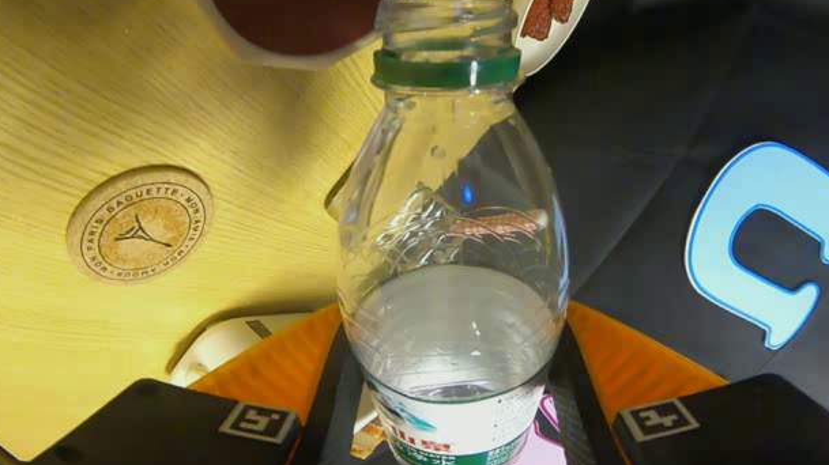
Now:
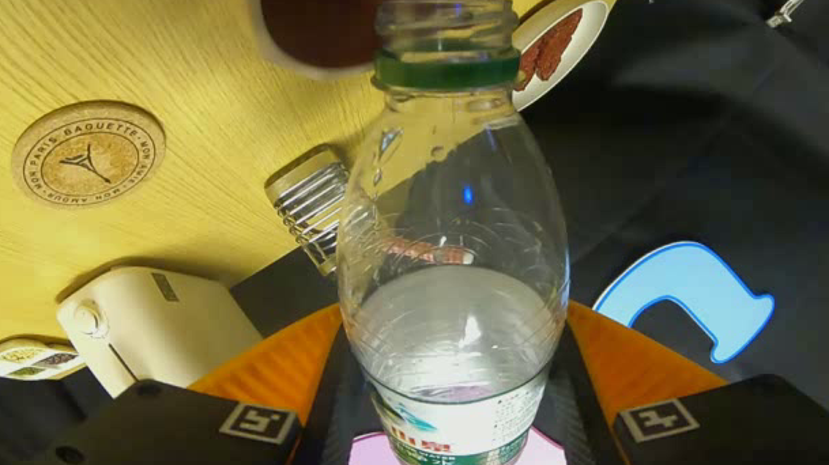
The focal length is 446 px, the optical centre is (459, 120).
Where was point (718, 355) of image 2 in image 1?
[828, 255]
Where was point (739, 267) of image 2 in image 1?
[820, 156]
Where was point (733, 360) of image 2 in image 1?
out of view
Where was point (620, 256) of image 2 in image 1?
[699, 174]
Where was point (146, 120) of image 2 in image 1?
[182, 175]
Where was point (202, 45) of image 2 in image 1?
[207, 84]
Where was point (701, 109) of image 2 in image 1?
[728, 11]
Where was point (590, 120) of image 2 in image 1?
[627, 45]
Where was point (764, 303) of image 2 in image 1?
out of view
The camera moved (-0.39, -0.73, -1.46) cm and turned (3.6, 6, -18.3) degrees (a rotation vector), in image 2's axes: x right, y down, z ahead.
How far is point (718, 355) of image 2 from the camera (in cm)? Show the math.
In image 1: (828, 255)
Lens distortion: too large to triangulate
Estimated depth ~ 54.9 cm
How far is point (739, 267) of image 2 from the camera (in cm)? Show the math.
In image 1: (820, 156)
Lens distortion: too large to triangulate
Estimated depth ~ 62.2 cm
